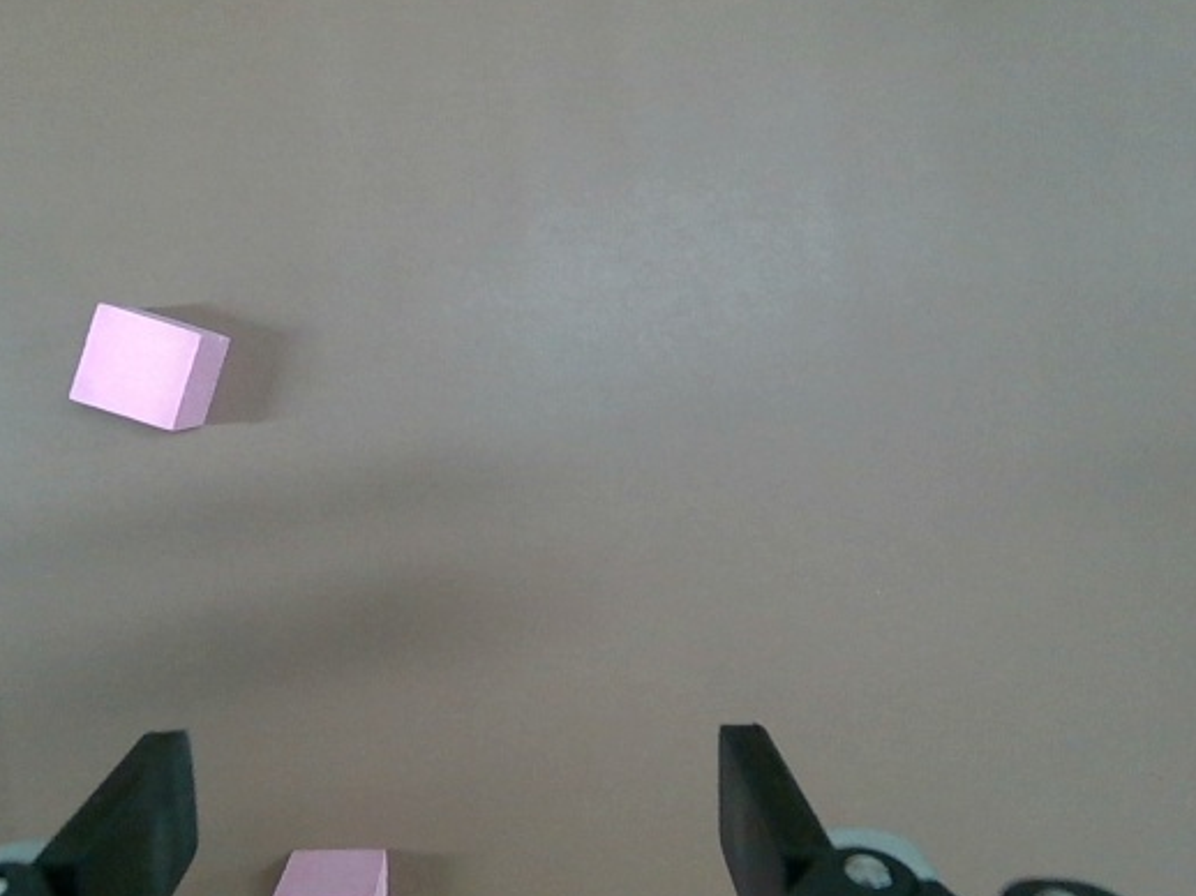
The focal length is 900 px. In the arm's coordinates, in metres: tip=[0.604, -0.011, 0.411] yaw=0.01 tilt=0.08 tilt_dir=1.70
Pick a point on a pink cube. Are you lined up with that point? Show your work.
Pink cube: at (151, 366)
Where the gripper would land: (501, 482)
Offset right in the picture ≈ -0.200 m
Offset up in the picture ≈ 0.077 m
Picture right, in the arm's axes = (cos(yaw), sin(yaw)) = (cos(0.01), sin(0.01)) = (1.000, 0.010)
Picture up, in the arm's axes = (-sin(yaw), cos(yaw)) = (-0.010, 1.000)
Move = offset right * picture right + offset up * picture up = -0.200 * (1.000, 0.010) + 0.077 * (-0.010, 1.000) = (-0.201, 0.075) m
Target = tip + move = (0.604, -0.011) + (-0.201, 0.075) = (0.403, 0.064) m
Distance to move = sqrt((-0.201)^2 + 0.075^2) = 0.215 m
Lined up (within 0.02 m)? 0.215 >= 0.02, so no
